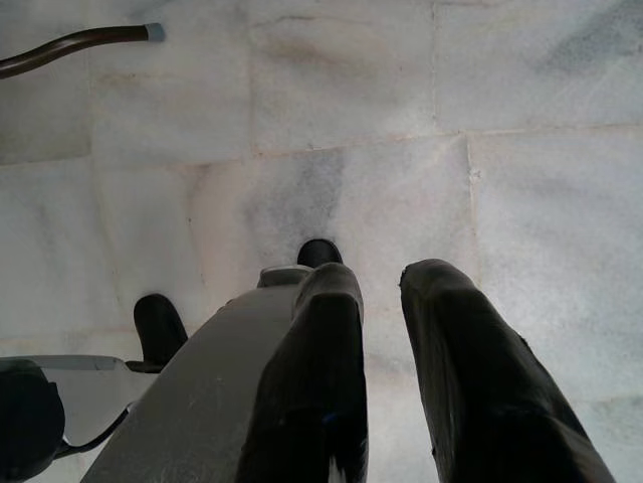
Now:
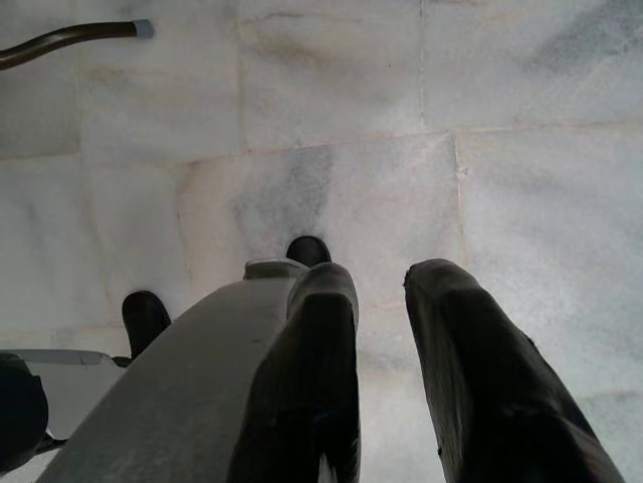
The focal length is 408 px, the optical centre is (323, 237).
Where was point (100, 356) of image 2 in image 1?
[114, 361]
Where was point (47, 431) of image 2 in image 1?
[64, 437]
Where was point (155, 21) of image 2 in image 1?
[166, 25]
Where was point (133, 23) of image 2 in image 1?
[144, 27]
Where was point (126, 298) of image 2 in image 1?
[137, 301]
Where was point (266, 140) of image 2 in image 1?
[277, 143]
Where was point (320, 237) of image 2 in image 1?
[332, 241]
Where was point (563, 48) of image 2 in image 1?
[576, 50]
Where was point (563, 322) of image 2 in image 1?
[577, 325]
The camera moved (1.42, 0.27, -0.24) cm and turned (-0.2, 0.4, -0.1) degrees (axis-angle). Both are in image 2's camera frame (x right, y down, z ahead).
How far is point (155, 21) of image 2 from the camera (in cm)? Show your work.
In image 1: (166, 25)
Lens distortion: small
With the camera's turn undone = (166, 25) rotated by (0.2, -0.4, 0.1) degrees = (163, 22)
Shift in x = 163 − 155 = 8 px, too small to triangulate
Depth ≈ 64.3 cm
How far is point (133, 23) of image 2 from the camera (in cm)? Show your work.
In image 1: (144, 27)
Lens distortion: small
With the camera's turn undone = (144, 27) rotated by (0.2, -0.4, 0.1) degrees = (141, 24)
Shift in x = 141 − 133 = 8 px, too small to triangulate
Depth ≈ 60.8 cm
